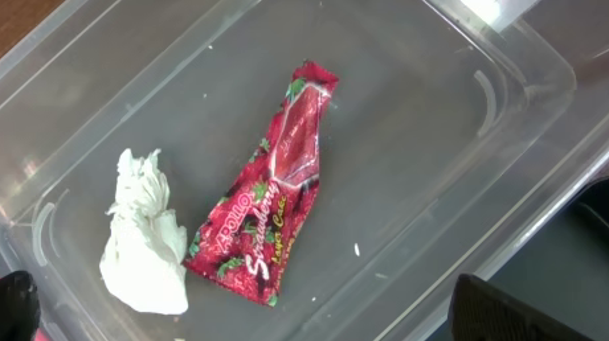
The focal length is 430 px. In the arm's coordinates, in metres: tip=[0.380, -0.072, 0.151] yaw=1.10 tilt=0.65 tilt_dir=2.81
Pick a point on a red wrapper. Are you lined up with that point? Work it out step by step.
Red wrapper: at (268, 210)
Going straight down, the gripper lands at: (273, 254)
Offset right in the image ≈ -0.003 m
Offset up in the image ≈ 0.024 m
Image right, in the arm's axes = (cos(yaw), sin(yaw)) = (cos(1.10), sin(1.10)) = (0.454, 0.891)
Image up, in the arm's axes = (-sin(yaw), cos(yaw)) = (-0.891, 0.454)
Move = offset right * image right + offset up * image up = -0.003 * (0.454, 0.891) + 0.024 * (-0.891, 0.454) = (-0.023, 0.008) m
New position = tip + move = (0.380, -0.072) + (-0.023, 0.008) = (0.357, -0.064) m
Distance to move = sqrt((-0.023)^2 + 0.008^2) = 0.024 m
Lined up (within 0.02 m)? 0.024 >= 0.02, so no
